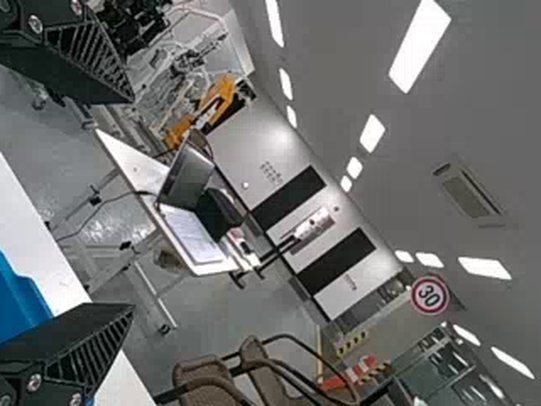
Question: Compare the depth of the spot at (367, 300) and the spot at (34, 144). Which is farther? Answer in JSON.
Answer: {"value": "spot at (367, 300)"}

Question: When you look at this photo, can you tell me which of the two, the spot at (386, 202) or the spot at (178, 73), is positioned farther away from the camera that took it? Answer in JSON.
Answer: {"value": "spot at (386, 202)"}

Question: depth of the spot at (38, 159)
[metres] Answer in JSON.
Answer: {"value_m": 2.31}

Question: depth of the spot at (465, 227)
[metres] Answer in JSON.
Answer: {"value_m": 4.71}

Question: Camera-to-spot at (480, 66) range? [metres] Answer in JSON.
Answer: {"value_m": 2.64}

